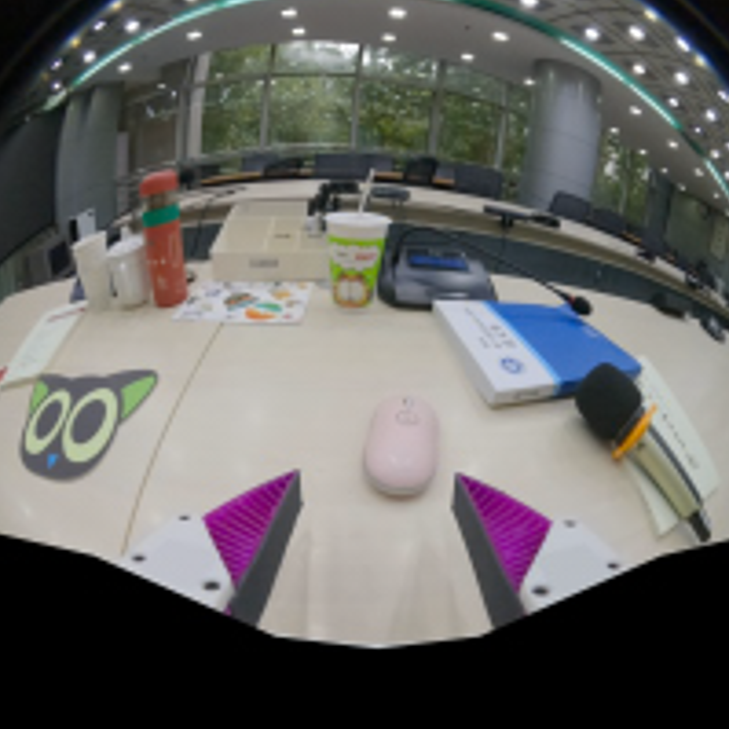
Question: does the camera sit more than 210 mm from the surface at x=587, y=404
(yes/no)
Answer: yes

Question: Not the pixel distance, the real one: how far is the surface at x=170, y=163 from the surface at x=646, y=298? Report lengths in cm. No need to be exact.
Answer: ~634 cm

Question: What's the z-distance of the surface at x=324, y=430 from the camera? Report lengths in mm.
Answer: ~285 mm

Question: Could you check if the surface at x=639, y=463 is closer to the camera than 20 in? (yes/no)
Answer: yes

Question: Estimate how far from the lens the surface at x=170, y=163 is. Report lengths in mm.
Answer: ~3516 mm

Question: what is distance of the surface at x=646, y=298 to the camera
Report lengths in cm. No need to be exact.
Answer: ~195 cm

